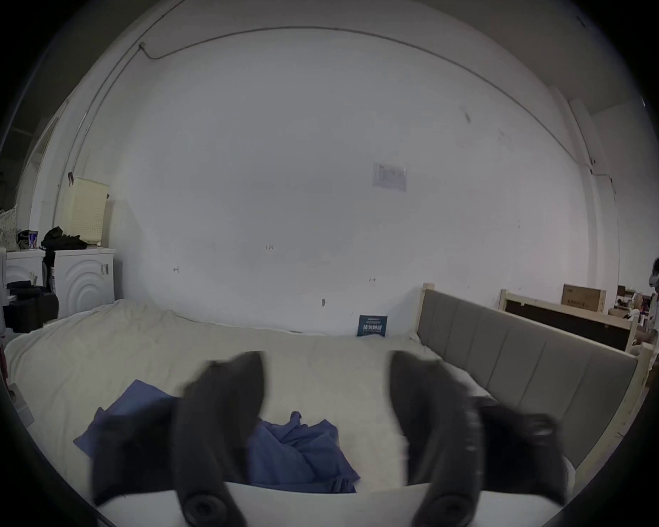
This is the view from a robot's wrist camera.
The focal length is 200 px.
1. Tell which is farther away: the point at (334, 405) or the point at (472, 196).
The point at (472, 196)
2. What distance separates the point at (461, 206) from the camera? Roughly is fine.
120 centimeters
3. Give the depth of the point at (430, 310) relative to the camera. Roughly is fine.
100 centimeters
